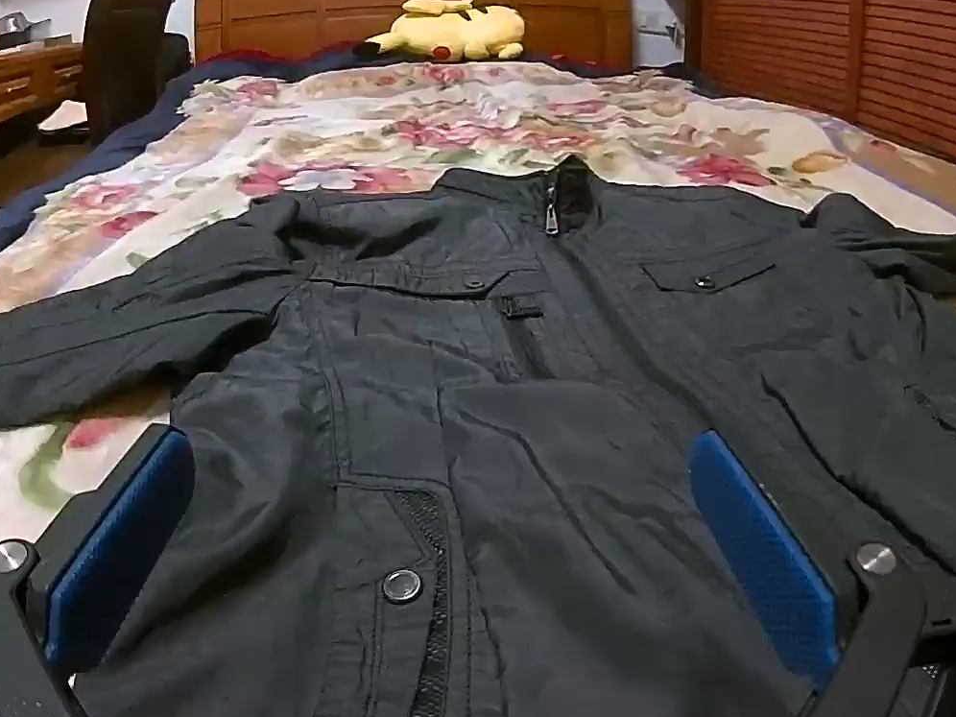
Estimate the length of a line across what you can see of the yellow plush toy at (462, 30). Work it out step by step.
Actual span ≈ 39.9 cm
Edge pixels: (388, 27), (525, 33)
Span in the image = √((525 − 388)² + (33 − 27)²) = 137 px
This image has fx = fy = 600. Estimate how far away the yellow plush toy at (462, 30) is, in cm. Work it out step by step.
Distance = focal length × actual span ÷ span in the image = 600 × 39.9 ÷ 137 = 174.7 cm
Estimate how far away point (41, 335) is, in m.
0.333
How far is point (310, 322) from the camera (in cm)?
35.1
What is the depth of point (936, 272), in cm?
38.4
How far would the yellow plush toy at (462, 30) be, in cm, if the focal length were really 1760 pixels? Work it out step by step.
Distance = focal length × actual span ÷ span in the image = 1760 × 39.9 ÷ 137 = 512.6 cm
